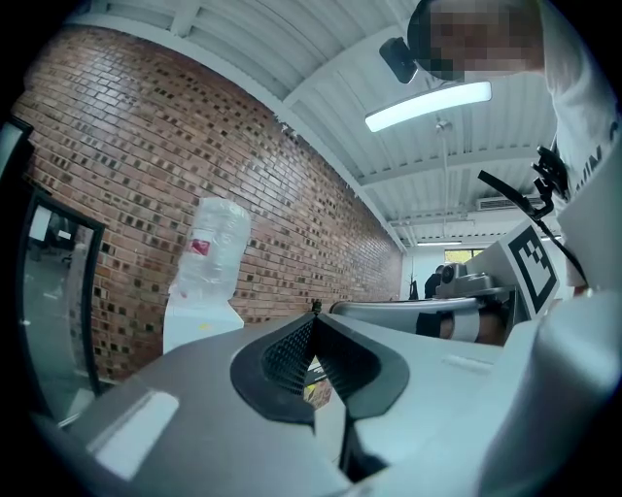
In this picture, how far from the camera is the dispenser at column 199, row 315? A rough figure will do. 0.41 m
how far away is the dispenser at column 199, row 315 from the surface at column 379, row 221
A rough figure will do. 3.08 m
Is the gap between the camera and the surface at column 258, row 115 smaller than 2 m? Yes
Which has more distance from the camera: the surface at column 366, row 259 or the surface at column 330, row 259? The surface at column 366, row 259
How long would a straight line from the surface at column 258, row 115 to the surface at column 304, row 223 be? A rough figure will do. 1.05 m
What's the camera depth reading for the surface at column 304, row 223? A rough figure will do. 1.33 m
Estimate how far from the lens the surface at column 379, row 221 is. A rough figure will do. 2.82 m
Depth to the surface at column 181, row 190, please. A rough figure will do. 0.64 m
